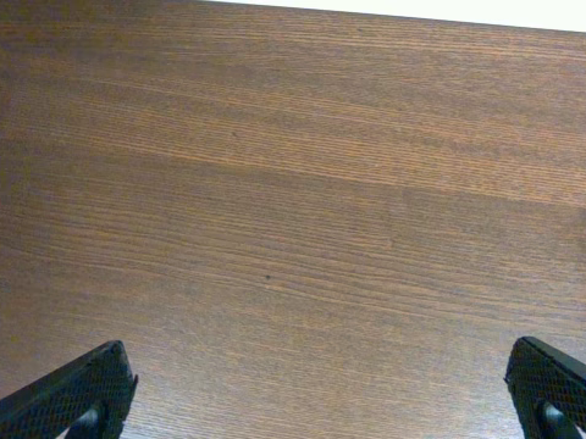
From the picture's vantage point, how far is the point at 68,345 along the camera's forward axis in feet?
1.201

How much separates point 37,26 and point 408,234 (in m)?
0.406

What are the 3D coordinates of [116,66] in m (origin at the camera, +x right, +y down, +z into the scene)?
(-0.165, -0.144, 0.385)

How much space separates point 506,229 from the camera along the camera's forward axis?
12.38 inches

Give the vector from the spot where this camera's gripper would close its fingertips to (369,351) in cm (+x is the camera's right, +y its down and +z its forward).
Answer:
(5.7, 7.6, 22.9)

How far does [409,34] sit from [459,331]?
0.259m

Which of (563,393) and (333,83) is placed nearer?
(563,393)

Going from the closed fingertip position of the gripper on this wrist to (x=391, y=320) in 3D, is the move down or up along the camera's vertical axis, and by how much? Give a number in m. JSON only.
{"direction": "down", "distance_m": 0.050}

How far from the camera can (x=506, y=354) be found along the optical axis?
0.306 meters

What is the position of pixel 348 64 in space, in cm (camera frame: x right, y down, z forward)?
(5.0, -13.8, 34.9)

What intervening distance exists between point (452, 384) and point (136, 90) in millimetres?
380

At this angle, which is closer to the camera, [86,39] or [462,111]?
[462,111]

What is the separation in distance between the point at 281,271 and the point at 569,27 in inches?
12.65

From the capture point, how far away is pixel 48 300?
0.373m

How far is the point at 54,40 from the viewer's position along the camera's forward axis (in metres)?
0.398

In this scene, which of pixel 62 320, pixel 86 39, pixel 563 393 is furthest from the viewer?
pixel 86 39

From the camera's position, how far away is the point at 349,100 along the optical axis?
13.60 inches

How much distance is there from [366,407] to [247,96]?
0.287m

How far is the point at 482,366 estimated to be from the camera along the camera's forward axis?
1.010 ft

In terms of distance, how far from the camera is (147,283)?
0.360 meters

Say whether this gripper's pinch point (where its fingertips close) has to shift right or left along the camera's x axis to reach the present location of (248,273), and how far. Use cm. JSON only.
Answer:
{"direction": "left", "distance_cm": 4.4}

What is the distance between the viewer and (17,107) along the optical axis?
398 mm

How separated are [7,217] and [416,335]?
38.5 cm

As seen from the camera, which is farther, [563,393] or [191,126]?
[191,126]

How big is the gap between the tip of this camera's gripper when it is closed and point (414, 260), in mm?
248

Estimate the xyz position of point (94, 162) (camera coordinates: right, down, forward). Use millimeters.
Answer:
(-182, -52, 379)

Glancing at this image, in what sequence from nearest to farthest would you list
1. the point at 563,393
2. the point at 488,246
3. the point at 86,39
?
1. the point at 563,393
2. the point at 488,246
3. the point at 86,39
